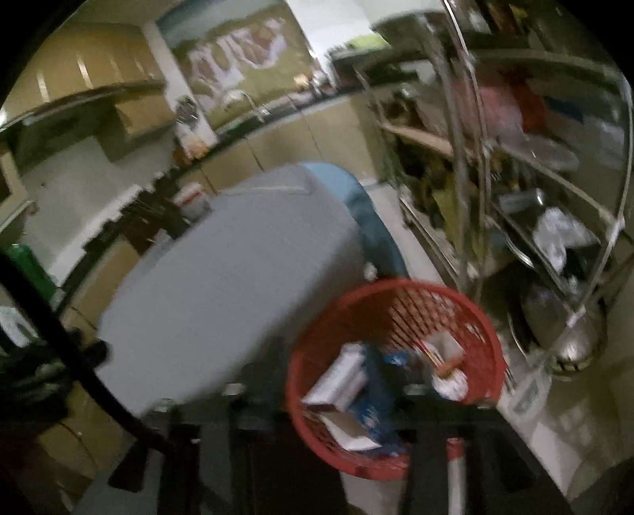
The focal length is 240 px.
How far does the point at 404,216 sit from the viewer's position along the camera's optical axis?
1.263 m

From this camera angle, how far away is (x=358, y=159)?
1585mm

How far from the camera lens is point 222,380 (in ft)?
0.810

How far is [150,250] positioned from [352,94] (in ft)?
4.912

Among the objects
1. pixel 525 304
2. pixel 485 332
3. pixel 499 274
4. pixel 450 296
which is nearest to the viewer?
pixel 485 332

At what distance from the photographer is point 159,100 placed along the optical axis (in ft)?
4.550

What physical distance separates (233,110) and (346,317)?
2.174 meters

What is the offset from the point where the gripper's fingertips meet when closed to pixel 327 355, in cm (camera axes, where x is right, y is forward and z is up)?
(0.8, 19.2, -6.9)

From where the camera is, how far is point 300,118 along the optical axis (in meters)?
1.380

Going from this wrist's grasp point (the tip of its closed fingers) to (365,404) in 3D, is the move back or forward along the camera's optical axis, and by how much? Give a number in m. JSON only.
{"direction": "forward", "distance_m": 0.115}

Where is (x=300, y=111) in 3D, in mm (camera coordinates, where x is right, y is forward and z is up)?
(-138, 1348, 1117)

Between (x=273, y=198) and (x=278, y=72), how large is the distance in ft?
6.111

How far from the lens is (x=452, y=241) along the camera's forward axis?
0.749 m

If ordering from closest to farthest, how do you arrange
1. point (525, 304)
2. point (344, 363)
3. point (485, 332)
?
point (485, 332)
point (344, 363)
point (525, 304)

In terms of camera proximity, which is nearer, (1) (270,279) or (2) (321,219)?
(1) (270,279)

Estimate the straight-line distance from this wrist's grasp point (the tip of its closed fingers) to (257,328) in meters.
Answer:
0.169

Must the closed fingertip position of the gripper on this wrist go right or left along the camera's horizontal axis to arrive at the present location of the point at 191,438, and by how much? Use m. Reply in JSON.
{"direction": "left", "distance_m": 0.046}

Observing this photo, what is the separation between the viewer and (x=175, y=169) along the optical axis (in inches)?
71.49

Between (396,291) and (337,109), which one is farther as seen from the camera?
(337,109)

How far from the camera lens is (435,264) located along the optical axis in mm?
1012

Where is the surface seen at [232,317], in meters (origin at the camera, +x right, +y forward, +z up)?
(-0.120, 0.311, -0.053)

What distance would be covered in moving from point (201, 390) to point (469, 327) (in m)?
0.329

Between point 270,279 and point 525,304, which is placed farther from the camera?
point 525,304

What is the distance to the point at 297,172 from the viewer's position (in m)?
0.660

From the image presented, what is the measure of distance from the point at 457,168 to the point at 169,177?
2166mm

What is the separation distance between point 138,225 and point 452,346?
50.58 inches

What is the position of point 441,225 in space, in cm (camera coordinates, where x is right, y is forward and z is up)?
(46.5, 84.7, 20.6)
